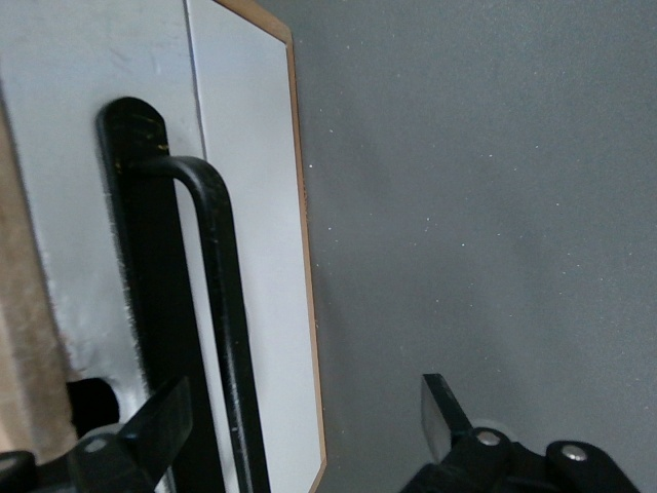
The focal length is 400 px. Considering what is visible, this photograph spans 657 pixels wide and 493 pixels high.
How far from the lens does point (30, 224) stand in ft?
0.362

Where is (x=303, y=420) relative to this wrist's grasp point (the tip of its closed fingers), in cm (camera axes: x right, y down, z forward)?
(-1.1, 6.6, 13.5)

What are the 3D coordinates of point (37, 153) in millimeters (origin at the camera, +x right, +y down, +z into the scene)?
(-84, -28, 112)

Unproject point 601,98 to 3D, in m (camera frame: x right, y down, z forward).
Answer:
(0.154, -0.087, 0.225)

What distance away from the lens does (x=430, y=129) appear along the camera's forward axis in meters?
0.259

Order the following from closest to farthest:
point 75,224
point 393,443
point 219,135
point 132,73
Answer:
point 75,224 → point 132,73 → point 219,135 → point 393,443

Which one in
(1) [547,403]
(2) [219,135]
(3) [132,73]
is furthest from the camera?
(1) [547,403]

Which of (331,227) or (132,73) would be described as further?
(331,227)

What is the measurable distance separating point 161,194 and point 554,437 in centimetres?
29.8

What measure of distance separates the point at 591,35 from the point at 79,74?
25.3 centimetres

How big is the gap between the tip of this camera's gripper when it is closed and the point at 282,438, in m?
0.120

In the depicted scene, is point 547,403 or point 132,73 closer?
point 132,73

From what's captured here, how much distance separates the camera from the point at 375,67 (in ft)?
0.857

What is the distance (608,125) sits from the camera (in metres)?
0.227

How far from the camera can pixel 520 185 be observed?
0.249 m

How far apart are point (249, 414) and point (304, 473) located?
0.181 meters

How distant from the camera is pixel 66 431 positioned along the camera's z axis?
0.395ft

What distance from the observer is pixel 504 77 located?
0.782ft

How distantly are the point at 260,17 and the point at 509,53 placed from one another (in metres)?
0.150

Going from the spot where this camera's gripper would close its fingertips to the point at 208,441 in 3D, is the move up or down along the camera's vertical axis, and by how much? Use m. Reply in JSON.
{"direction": "down", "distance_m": 0.022}

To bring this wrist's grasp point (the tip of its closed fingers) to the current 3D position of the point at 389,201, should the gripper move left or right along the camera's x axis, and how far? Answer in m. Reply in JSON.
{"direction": "right", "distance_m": 0.051}

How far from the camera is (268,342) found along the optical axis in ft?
0.807

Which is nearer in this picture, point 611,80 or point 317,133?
point 611,80

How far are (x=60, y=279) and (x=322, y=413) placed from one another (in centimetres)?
26.6

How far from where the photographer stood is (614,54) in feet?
0.719

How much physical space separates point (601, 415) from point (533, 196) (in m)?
0.155

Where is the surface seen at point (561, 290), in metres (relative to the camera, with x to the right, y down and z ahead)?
(0.148, 0.025, 0.255)
